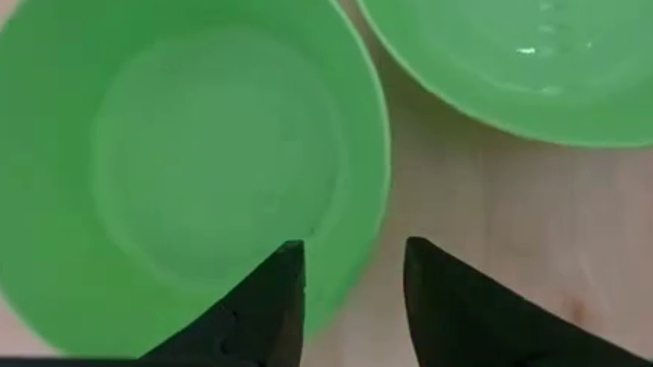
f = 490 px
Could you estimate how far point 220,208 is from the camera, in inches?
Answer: 6.2 inches
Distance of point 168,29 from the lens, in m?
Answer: 0.147 meters
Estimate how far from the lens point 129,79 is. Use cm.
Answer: 15.4 centimeters
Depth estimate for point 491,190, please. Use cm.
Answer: 14.5 centimeters
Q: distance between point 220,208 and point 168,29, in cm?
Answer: 5.8 centimeters
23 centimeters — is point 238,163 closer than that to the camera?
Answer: yes
